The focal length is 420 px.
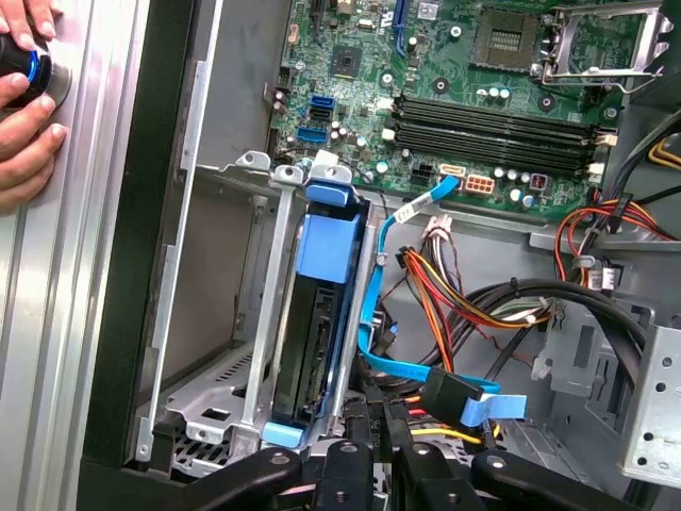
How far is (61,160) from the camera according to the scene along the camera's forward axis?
0.366 metres

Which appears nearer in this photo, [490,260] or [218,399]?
[218,399]

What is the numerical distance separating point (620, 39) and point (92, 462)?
1.329 ft

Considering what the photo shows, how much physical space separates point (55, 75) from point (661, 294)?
0.466 m

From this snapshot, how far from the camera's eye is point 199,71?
0.174 m

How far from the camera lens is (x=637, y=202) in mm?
305

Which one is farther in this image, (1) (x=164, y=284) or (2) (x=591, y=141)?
(2) (x=591, y=141)

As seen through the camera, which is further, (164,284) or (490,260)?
(490,260)

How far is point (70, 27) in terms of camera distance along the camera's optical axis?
14.19 inches

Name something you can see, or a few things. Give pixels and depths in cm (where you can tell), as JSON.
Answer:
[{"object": "disk", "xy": [316, 331], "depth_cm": 18.8}, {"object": "blue flat cable", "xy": [468, 402]}]

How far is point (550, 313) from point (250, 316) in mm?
225

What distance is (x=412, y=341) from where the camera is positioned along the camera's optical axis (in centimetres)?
33.5

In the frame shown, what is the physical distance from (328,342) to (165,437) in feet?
0.268

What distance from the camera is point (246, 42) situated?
0.267 metres

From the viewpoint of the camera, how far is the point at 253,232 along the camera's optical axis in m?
0.346

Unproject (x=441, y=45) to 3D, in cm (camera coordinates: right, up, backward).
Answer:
(7.5, 15.9, -30.9)

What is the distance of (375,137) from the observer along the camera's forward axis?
1.041ft

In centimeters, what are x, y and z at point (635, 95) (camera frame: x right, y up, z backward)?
(20.9, 11.7, -29.4)
